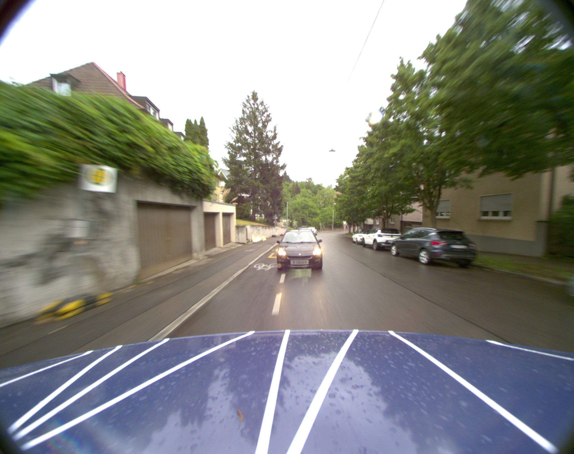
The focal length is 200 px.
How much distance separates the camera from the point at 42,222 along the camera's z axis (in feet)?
11.2

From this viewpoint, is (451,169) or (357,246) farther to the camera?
(357,246)

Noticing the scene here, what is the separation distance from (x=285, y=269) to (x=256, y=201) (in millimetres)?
23403

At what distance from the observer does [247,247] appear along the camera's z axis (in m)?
15.1

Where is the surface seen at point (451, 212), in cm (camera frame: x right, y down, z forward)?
(1256, -125, 1552)

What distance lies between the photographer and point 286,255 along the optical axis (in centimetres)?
757

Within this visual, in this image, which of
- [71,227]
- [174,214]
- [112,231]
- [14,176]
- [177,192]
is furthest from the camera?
[174,214]

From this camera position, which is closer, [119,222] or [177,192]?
[119,222]

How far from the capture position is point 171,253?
7.42 metres

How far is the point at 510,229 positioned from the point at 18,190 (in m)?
18.1

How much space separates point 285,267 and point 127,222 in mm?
4863

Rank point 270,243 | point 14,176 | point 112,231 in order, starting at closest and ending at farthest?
point 14,176, point 112,231, point 270,243

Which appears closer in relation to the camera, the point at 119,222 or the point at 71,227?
the point at 71,227

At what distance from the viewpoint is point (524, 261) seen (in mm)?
9616

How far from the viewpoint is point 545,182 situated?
9.65 m

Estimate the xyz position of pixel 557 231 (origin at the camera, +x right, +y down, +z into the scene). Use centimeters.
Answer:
(1300, 11, 973)

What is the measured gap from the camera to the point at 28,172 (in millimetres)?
2838

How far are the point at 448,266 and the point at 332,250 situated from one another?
6.27 meters

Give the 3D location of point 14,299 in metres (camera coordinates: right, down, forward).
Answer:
(-4.16, 1.07, 3.06)

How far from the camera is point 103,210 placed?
14.8 ft

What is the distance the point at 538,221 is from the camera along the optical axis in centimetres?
986

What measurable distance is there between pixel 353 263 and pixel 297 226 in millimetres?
57781

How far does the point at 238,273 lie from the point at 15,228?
206 inches
